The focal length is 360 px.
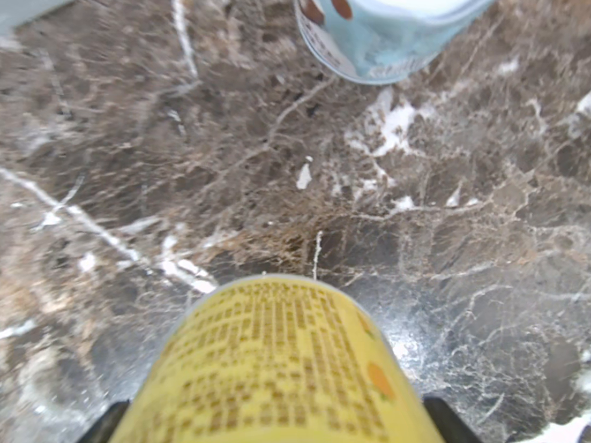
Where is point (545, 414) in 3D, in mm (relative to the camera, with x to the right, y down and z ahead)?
(120, 87, 180)

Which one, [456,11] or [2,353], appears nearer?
[456,11]

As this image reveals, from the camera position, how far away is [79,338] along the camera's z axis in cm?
17.6

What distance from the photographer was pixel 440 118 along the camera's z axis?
0.551ft

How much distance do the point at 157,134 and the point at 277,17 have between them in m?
0.07

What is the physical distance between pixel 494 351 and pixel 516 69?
123mm

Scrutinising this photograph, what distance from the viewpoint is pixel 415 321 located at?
17.6cm

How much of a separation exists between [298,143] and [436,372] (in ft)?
0.40

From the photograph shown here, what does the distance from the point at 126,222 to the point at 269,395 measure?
0.14m

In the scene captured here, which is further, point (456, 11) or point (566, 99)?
point (566, 99)

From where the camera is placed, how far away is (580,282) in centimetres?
17.5

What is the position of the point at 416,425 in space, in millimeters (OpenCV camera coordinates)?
(21, 33, 65)

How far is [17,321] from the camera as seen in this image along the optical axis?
175mm

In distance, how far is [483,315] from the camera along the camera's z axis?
17.6cm

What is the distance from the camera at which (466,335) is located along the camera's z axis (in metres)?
0.18

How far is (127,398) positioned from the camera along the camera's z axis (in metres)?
0.18

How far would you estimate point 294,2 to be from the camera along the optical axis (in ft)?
0.53

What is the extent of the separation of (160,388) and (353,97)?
141mm

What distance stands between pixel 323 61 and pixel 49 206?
5.78 inches

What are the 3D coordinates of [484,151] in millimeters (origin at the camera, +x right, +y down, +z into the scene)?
(86, -30, 169)
